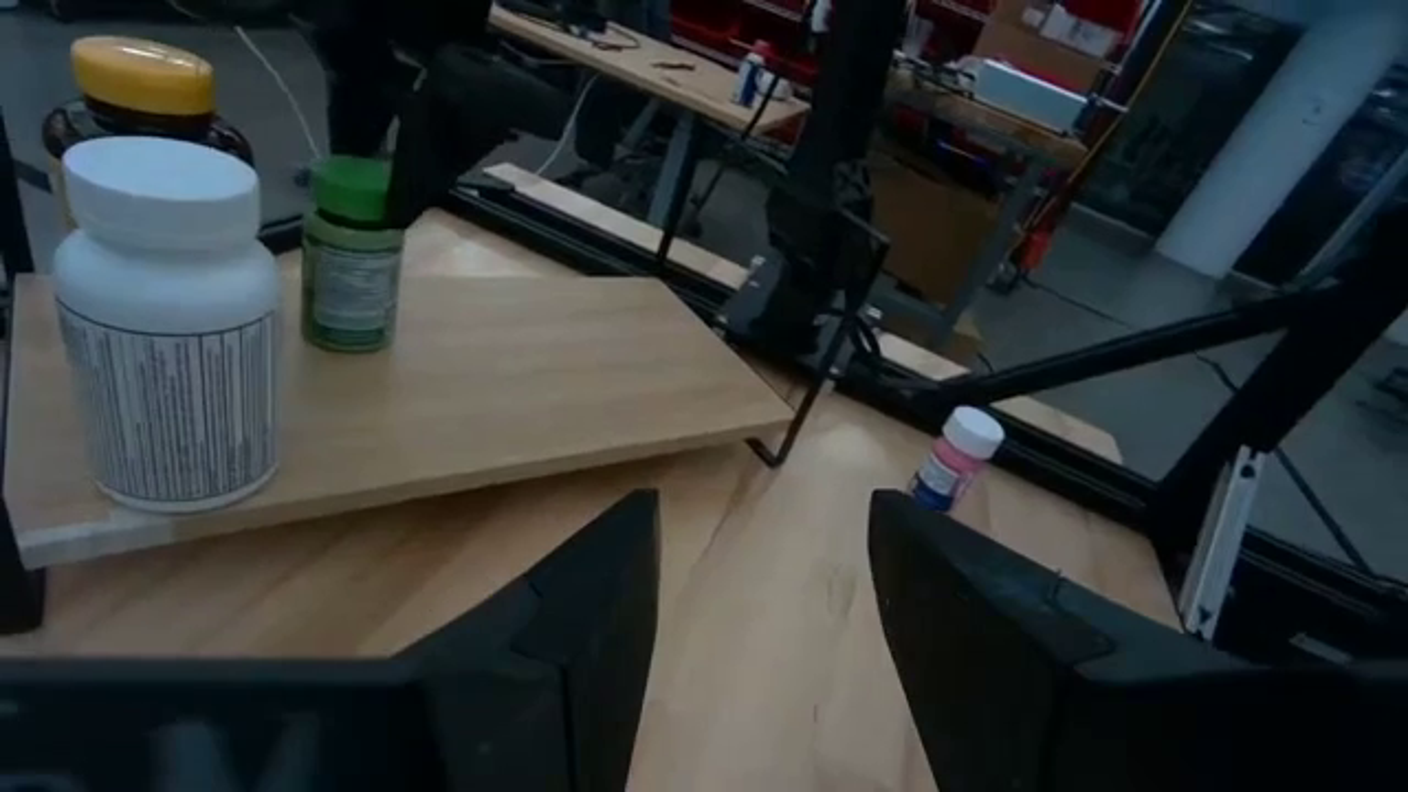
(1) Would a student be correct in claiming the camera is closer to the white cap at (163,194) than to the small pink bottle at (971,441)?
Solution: Yes.
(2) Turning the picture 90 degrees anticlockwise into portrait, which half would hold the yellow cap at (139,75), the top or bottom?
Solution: Bottom.
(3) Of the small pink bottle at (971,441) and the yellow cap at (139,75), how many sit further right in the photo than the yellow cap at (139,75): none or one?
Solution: One.
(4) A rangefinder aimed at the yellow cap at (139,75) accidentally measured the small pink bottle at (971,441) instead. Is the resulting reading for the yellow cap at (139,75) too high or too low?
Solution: Too high.
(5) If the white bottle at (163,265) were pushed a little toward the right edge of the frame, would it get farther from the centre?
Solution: No.
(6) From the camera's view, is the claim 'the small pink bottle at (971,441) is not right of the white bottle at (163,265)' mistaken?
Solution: Yes.
